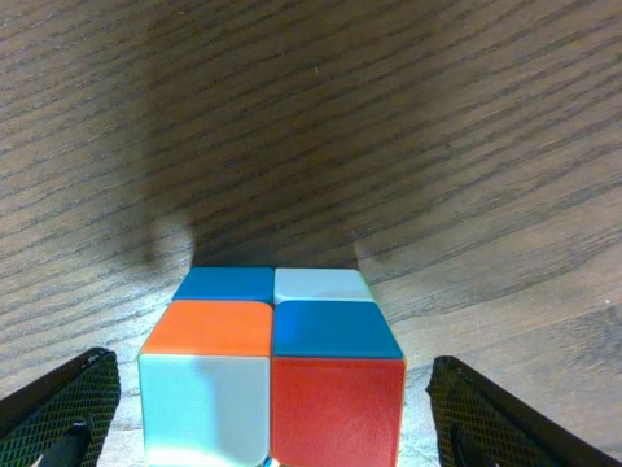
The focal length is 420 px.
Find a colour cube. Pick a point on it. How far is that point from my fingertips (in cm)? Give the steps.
Where the fingertips would meet: at (270, 386), depth ≈ 9.5 cm
Colour cube: at (272, 383), depth ≈ 7.5 cm
Ahead = object depth − fingertip depth = 7.5 − 9.5 = -2.0 cm
Right of the fingertips ≈ 0.1 cm
Down from the fingertips ≈ -0.8 cm
Straight-line distance = √(ahead² + right² + down²) = √((-2.0)² + 0.1² + (-0.8)²) = 2.2 cm
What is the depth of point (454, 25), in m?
0.108
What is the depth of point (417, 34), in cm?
10.9
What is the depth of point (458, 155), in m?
0.115
